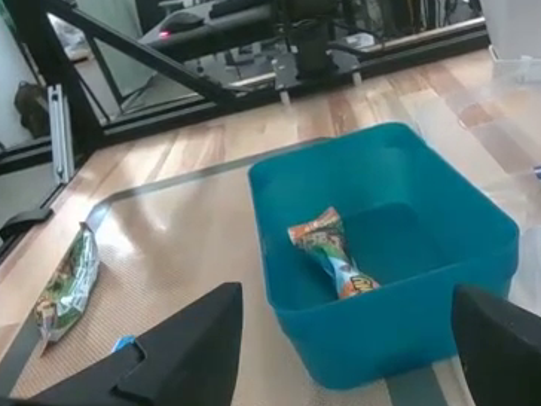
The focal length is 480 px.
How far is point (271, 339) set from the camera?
0.991 ft

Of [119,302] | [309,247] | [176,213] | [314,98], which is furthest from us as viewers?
[314,98]

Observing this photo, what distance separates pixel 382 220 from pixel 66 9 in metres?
0.574

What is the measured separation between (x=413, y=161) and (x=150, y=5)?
101.06 inches

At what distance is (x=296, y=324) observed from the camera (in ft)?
0.721

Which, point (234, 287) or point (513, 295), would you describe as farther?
point (513, 295)

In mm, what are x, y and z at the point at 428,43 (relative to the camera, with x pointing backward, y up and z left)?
(-721, 240, -240)

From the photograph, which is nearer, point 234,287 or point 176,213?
point 234,287

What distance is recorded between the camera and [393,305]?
0.217 metres

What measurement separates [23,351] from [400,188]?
317 millimetres

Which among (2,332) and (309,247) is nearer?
(309,247)

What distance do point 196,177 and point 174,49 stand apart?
0.379m

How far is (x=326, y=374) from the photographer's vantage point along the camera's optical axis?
0.801 feet

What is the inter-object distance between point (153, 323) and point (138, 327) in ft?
0.036

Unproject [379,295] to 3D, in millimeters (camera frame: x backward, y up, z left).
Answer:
(-213, -41, -49)

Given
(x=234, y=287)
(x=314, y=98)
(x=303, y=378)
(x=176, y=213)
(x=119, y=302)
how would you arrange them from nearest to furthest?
(x=234, y=287), (x=303, y=378), (x=119, y=302), (x=176, y=213), (x=314, y=98)

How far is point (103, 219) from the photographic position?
21.39 inches

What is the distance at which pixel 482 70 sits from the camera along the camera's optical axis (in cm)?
59.9

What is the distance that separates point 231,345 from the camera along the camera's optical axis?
0.093m

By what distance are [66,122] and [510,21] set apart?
602 millimetres

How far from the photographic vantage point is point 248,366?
0.288 meters

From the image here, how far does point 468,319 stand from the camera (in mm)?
95

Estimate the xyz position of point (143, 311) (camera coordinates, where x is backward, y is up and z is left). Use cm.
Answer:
(-36.9, -8.2, 9.5)
